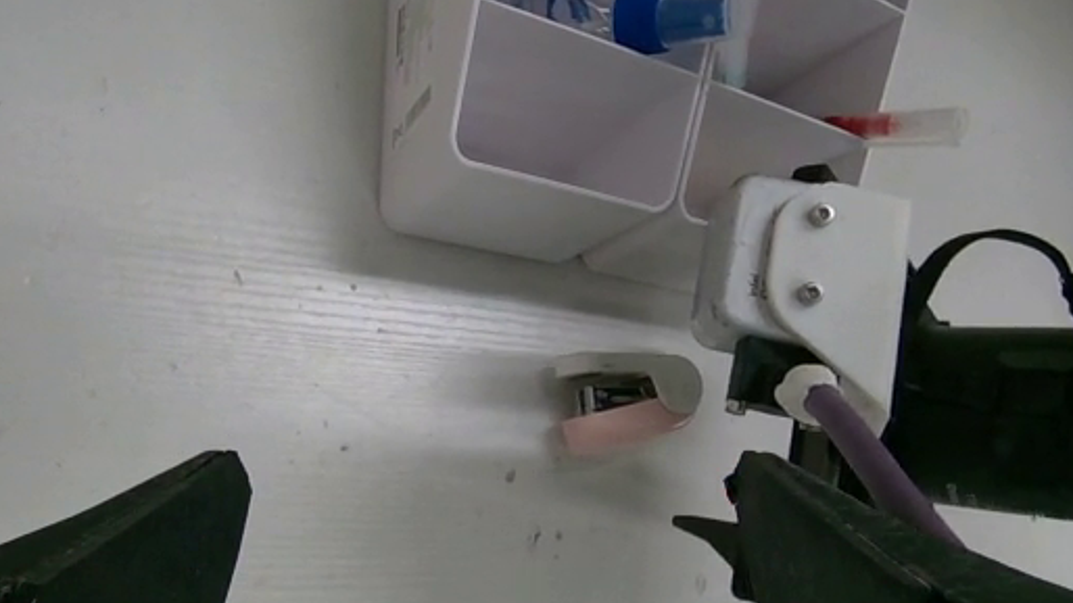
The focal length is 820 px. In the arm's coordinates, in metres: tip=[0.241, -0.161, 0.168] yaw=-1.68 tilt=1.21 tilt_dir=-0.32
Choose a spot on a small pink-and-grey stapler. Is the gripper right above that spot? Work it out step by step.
Small pink-and-grey stapler: pixel (625, 405)
Going straight down, the gripper lands at: (281, 531)
Error right in the picture: about 0.132 m
Error up in the picture: about 0.054 m
Picture right, in the arm's axes = (cos(yaw), sin(yaw)) = (cos(-1.68), sin(-1.68)) = (-0.109, -0.994)
Picture up, in the arm's axes = (-sin(yaw), cos(yaw)) = (0.994, -0.109)
Move = error right * picture right + error up * picture up = 0.132 * (-0.109, -0.994) + 0.054 * (0.994, -0.109) = (0.039, -0.137) m
Target = tip + move = (0.241, -0.161) + (0.039, -0.137) = (0.280, -0.298) m
Distance to move = sqrt(0.039^2 + (-0.137)^2) = 0.142 m
Lined up (within 0.02 m)? 0.142 >= 0.02, so no
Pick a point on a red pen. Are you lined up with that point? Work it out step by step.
Red pen: pixel (886, 124)
Going straight down, the gripper lands at: (281, 531)
Error right in the picture: about 0.207 m
Error up in the picture: about 0.162 m
Picture right, in the arm's axes = (cos(yaw), sin(yaw)) = (cos(-1.68), sin(-1.68)) = (-0.109, -0.994)
Picture up, in the arm's axes = (-sin(yaw), cos(yaw)) = (0.994, -0.109)
Move = error right * picture right + error up * picture up = 0.207 * (-0.109, -0.994) + 0.162 * (0.994, -0.109) = (0.138, -0.223) m
Target = tip + move = (0.241, -0.161) + (0.138, -0.223) = (0.379, -0.384) m
Distance to move = sqrt(0.138^2 + (-0.223)^2) = 0.262 m
Lined up (within 0.02 m)? 0.262 >= 0.02, so no
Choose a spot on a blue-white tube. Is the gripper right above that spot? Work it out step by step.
Blue-white tube: pixel (652, 15)
Going straight down, the gripper lands at: (281, 531)
Error right in the picture: about 0.090 m
Error up in the picture: about 0.171 m
Picture right, in the arm's axes = (cos(yaw), sin(yaw)) = (cos(-1.68), sin(-1.68)) = (-0.109, -0.994)
Picture up, in the arm's axes = (-sin(yaw), cos(yaw)) = (0.994, -0.109)
Move = error right * picture right + error up * picture up = 0.090 * (-0.109, -0.994) + 0.171 * (0.994, -0.109) = (0.160, -0.108) m
Target = tip + move = (0.241, -0.161) + (0.160, -0.108) = (0.401, -0.269) m
Distance to move = sqrt(0.160^2 + (-0.108)^2) = 0.193 m
Lined up (within 0.02 m)? 0.193 >= 0.02, so no
